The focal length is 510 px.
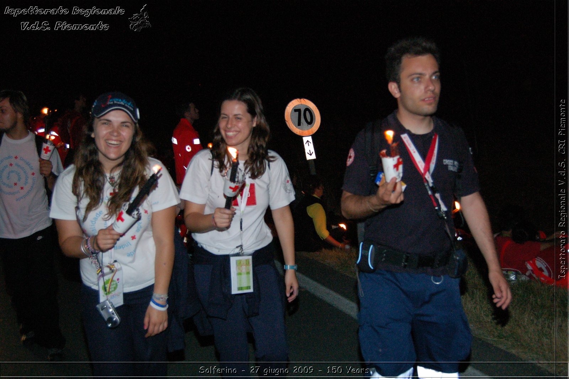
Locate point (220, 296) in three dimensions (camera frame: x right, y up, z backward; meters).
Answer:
(-0.44, -0.73, -3.51)

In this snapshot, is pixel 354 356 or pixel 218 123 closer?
pixel 218 123

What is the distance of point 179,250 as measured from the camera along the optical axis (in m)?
3.45

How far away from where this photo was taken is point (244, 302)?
11.8ft

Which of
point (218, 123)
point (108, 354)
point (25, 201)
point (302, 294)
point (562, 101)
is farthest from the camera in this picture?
point (562, 101)

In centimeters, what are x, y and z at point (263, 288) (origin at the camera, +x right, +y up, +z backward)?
(-15, -70, -365)

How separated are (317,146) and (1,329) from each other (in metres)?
18.5

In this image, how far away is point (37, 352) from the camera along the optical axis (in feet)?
18.0

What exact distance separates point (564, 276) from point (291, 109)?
234 inches

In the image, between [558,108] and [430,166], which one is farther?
[558,108]

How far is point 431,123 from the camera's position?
336 cm

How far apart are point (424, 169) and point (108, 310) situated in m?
2.09

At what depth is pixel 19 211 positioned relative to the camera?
5.04 m

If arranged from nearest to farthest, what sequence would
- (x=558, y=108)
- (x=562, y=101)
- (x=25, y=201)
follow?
1. (x=25, y=201)
2. (x=562, y=101)
3. (x=558, y=108)

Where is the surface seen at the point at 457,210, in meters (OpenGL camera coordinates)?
(2.03, -0.25, -6.00)

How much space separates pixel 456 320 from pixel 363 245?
2.37ft

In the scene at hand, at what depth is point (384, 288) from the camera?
125 inches

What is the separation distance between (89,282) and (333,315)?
12.8 ft

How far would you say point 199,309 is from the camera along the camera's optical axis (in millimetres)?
3602

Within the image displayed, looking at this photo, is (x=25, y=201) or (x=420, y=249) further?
(x=25, y=201)

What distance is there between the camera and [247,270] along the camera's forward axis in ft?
11.7

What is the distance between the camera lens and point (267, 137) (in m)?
3.86

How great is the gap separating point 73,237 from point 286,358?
1.63 m
